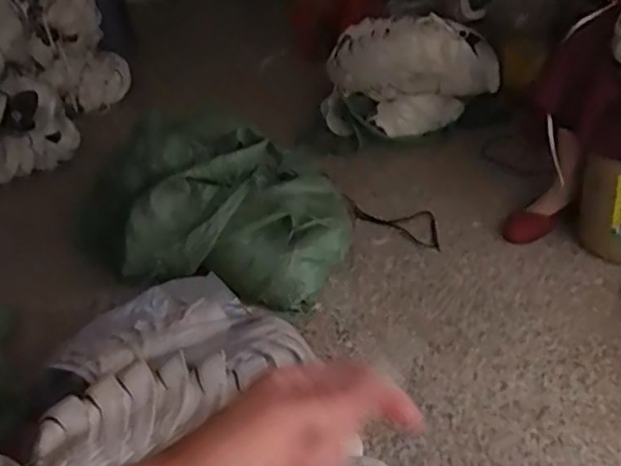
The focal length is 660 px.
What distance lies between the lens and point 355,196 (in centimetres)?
148.9

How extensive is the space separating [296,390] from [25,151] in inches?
49.06

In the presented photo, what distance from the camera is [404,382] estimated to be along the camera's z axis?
1046 mm

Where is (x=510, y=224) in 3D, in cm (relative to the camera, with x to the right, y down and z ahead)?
(42.3, -1.8, 137.9)

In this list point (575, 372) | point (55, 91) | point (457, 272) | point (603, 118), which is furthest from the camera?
point (55, 91)

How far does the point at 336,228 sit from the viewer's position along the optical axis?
1192 mm

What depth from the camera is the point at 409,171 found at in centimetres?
160.0

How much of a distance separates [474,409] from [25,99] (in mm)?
1052

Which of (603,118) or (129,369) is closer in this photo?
(129,369)

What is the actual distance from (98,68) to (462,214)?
1007 mm

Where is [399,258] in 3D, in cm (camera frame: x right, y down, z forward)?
(18.0, 5.2, 133.1)

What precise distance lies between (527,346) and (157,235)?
673mm

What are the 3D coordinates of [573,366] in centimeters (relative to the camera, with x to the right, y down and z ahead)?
(43.1, 21.8, 106.9)

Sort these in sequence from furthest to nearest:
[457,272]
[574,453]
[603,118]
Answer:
[457,272], [603,118], [574,453]

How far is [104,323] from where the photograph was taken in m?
0.958

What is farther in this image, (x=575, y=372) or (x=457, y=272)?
(x=457, y=272)

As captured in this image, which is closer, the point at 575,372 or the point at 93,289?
the point at 575,372

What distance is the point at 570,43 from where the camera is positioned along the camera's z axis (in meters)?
1.171

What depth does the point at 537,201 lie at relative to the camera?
138.8cm

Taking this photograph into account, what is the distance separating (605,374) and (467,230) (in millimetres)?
449

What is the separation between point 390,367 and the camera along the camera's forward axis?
1070 millimetres

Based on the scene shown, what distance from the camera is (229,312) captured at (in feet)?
3.316

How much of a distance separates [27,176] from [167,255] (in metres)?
0.564
